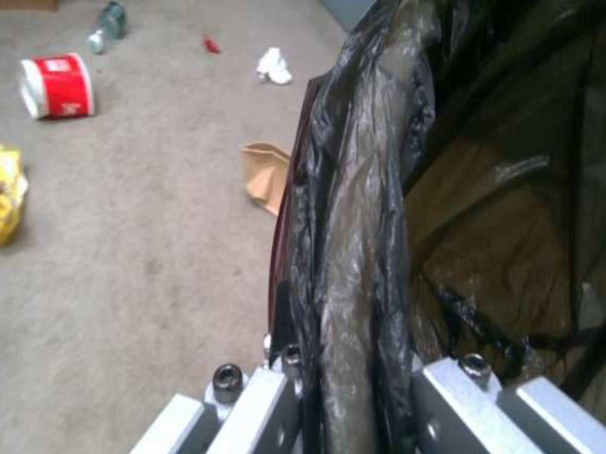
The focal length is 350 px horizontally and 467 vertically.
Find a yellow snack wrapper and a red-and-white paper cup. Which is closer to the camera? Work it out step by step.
Yellow snack wrapper: at (2, 182), depth: about 56.3 cm
Red-and-white paper cup: at (54, 84), depth: about 70.0 cm
Compare the depths: 56.3 < 70.0
Closer to the camera: yellow snack wrapper
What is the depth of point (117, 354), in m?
0.448
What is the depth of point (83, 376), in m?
0.427
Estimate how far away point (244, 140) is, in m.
0.763
